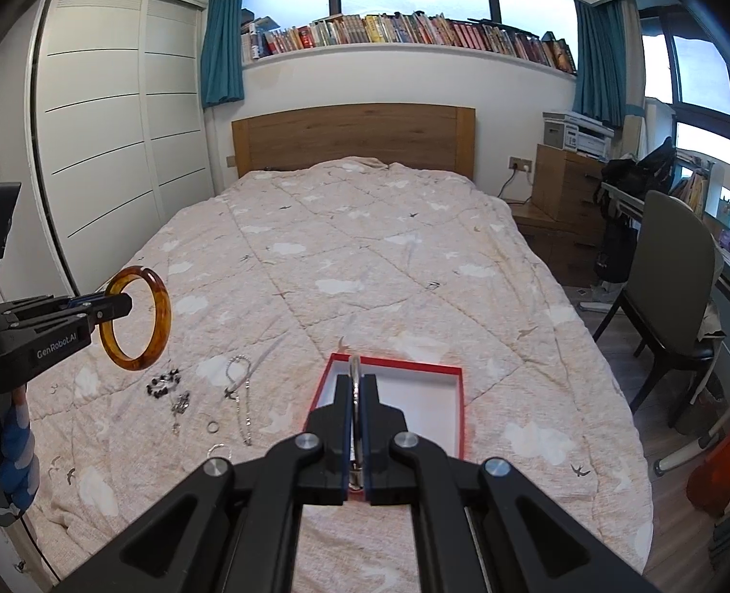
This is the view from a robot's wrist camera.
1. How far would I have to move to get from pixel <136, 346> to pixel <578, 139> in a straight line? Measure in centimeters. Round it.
approx. 212 cm
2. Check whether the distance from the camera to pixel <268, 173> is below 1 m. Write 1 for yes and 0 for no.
0
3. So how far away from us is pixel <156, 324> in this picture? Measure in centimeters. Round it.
approx. 16 cm
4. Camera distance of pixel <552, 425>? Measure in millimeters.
approx. 344 mm
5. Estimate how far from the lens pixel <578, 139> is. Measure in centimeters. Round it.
approx. 118 cm
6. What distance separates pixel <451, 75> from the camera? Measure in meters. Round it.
approx. 1.36 m
